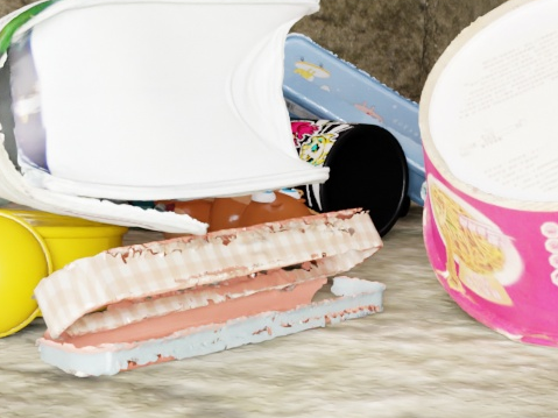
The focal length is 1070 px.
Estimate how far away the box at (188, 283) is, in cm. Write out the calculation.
Endpoints: (43, 319), (382, 243)
Actual span ~ 14.9 cm
Span in pixels = sqrt((382 - 43)**2 + (319 - 243)**2) = 347 px
Depth = focal length * actual span / span in pixels = 1070 * 14.9 / 347 = 45.9 cm
